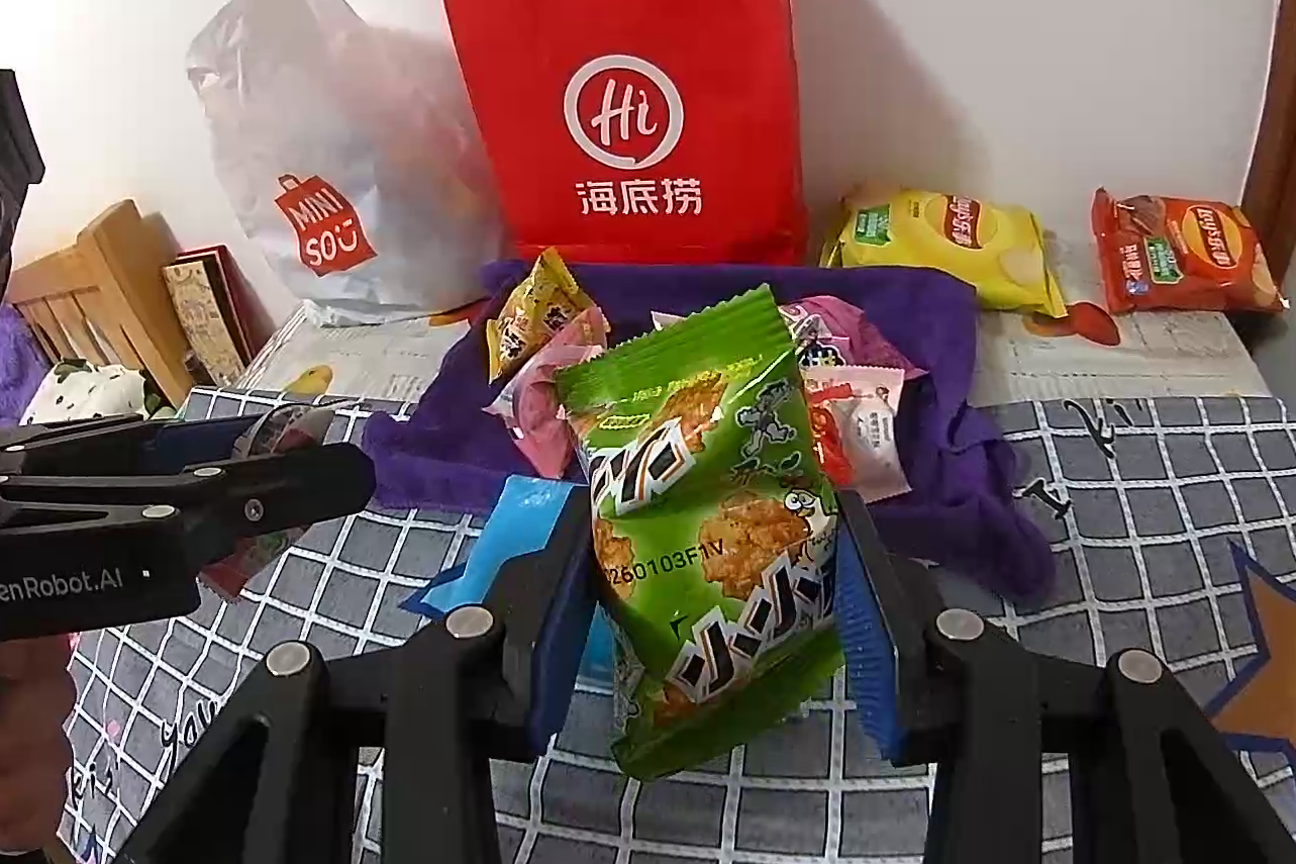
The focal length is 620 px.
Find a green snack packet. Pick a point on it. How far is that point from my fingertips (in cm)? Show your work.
Where the fingertips would meet: pixel (720, 519), depth ≈ 12.9 cm
Green snack packet: pixel (713, 560), depth ≈ 9.8 cm
Forward = object depth - fingertip depth = 9.8 - 12.9 = -3.1 cm
Right of the fingertips ≈ -0.1 cm
Down from the fingertips ≈ -0.2 cm
Straight-line distance = √(forward² + right² + down²) = √((-3.1)² + (-0.1)² + (-0.2)²) = 3.1 cm
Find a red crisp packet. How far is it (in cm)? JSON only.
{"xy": [1178, 257], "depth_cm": 41.2}
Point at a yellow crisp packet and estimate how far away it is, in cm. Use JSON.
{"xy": [956, 247], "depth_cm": 44.4}
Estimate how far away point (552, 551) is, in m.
0.10
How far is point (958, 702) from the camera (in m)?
0.06
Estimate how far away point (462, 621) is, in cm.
7.6
